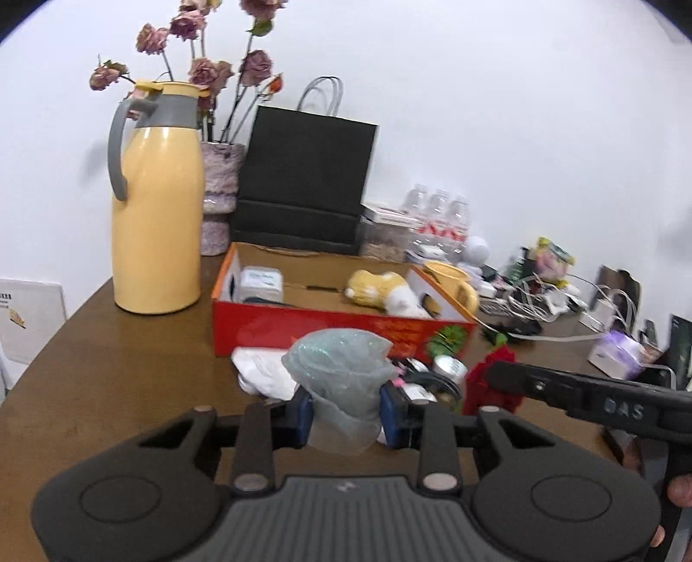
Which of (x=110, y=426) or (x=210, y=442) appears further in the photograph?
(x=110, y=426)

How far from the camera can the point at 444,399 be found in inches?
13.70

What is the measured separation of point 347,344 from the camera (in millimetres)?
143

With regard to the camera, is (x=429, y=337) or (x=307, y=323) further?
(x=429, y=337)

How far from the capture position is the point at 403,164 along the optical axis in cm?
71.5

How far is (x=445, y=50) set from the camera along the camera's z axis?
58.0 centimetres

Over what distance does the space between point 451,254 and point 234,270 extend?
567 millimetres

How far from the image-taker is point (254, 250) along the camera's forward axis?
0.51m

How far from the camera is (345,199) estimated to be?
2.052ft

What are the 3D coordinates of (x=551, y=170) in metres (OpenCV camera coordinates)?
(0.637, -0.438, 0.779)

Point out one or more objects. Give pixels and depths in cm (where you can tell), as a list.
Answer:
- red cardboard box (281, 327): 32.5 cm
- black paper bag (307, 172): 59.0 cm
- yellow thermos jug (156, 215): 33.1 cm
- crumpled clear plastic bag (341, 371)

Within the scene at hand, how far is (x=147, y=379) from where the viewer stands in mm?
276

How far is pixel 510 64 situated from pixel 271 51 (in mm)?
642

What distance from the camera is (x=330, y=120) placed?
550mm

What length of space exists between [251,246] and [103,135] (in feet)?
1.78

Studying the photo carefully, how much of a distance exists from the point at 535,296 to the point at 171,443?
3.039 ft

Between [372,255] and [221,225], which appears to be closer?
[221,225]

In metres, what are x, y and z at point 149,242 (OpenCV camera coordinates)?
(-0.245, -0.086, 0.340)
